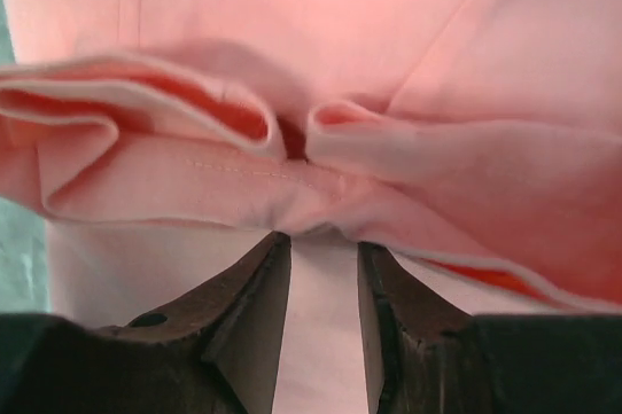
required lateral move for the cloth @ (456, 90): Right
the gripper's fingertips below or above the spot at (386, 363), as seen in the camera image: Above
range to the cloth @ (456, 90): 5 inches
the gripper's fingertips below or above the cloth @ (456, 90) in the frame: Below
